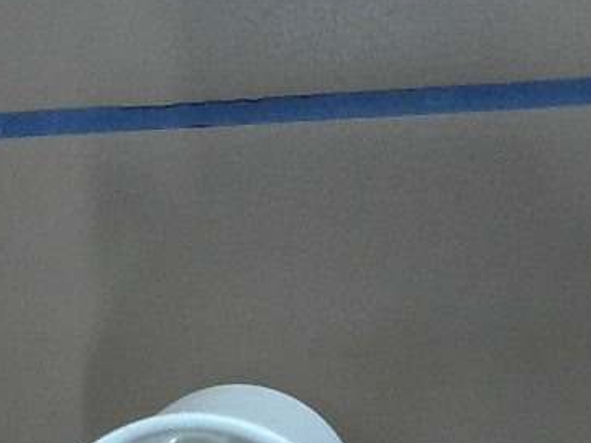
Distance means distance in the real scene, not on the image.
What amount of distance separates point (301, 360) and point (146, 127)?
0.105 meters

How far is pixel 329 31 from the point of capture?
28.6 cm

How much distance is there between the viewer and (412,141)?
11.04 inches

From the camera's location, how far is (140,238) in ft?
0.936

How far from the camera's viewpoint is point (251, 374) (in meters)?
0.279

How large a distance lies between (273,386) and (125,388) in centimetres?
5.5

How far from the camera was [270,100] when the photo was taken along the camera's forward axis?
0.937 feet

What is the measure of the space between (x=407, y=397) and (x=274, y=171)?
96 millimetres

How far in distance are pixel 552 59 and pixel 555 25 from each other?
0.042 ft

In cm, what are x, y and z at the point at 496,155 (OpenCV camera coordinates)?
(7.3, -2.4, 27.8)

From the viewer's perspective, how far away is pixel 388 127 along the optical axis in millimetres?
282

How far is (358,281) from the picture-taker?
27.8 cm

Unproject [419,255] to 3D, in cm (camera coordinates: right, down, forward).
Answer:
(4.5, 1.2, 27.7)

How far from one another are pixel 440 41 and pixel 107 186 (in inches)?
5.34

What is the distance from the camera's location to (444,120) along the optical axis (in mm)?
280

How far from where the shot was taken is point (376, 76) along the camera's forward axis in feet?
0.929

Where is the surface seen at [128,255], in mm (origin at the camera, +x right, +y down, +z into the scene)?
(-63, 13, 285)

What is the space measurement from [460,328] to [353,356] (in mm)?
40
